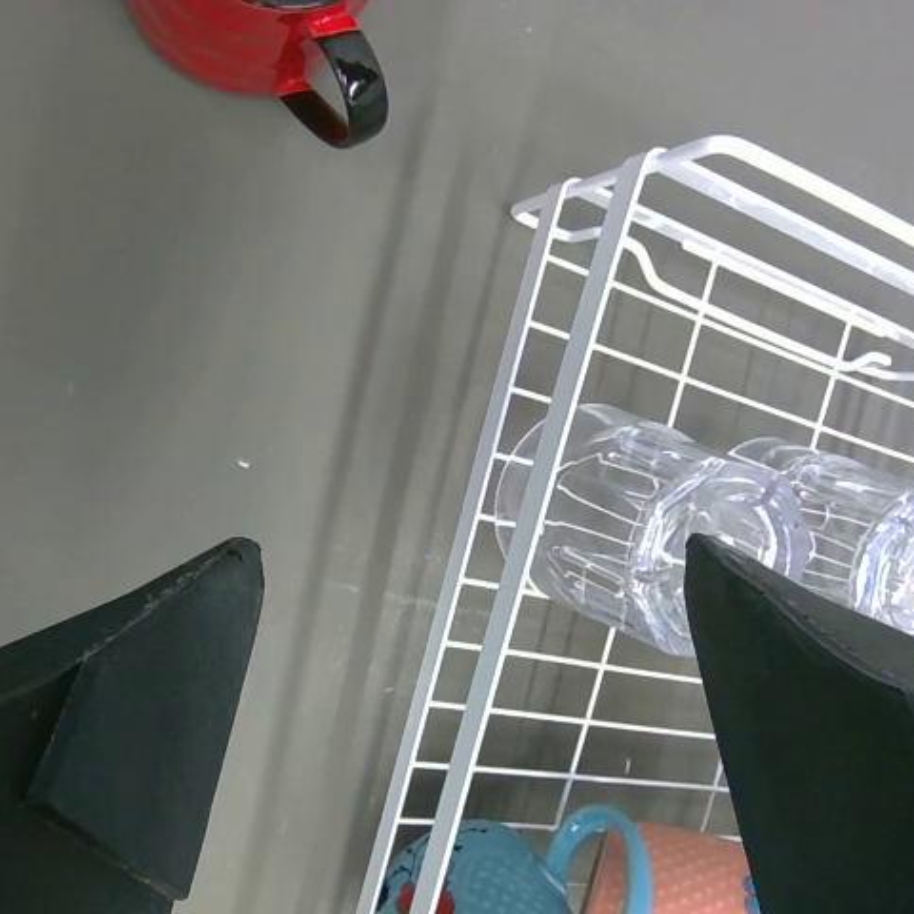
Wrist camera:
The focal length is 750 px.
The fingertips lie closer to one of the black handle and the red mug at pixel (237, 46): the black handle.
The lateral offset of the blue mug at pixel (496, 871) from the gripper fingertips is 0.5 inches right.
